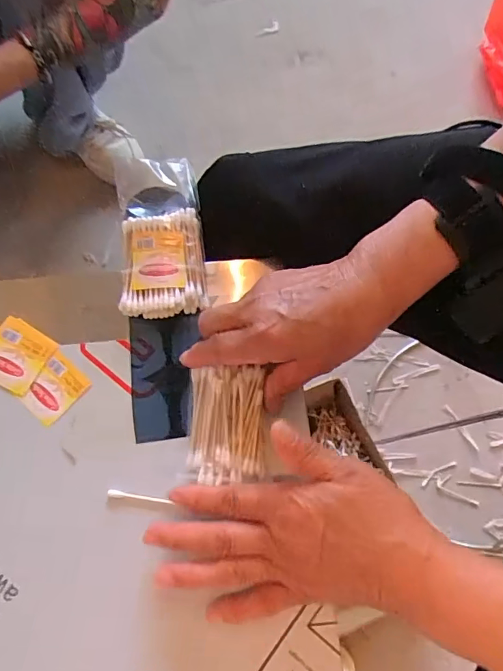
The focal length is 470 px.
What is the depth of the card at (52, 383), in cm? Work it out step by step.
Edges: (76, 366), (31, 413)
Actual size ~ 4.7 cm
Apparent size = sqrt((76 - 31)**2 + (413 - 366)**2) = 65 px
Distance from the camera = focal length * actual size / apparent size = 470 * 4.7 / 65 = 34.0 cm
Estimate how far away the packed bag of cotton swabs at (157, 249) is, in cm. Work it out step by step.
Edges: (159, 161), (162, 319)
Actual size ~ 12.2 cm
Apparent size = sqrt((162 - 159)**2 + (319 - 161)**2) = 158 px
Distance from the camera = focal length * actual size / apparent size = 470 * 12.2 / 158 = 36.3 cm
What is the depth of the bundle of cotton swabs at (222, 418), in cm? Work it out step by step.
Edges: (227, 367), (226, 483)
Actual size ~ 8.1 cm
Apparent size = sqrt((227 - 226)**2 + (483 - 367)**2) = 116 px
Distance from the camera = focal length * actual size / apparent size = 470 * 8.1 / 116 = 32.8 cm
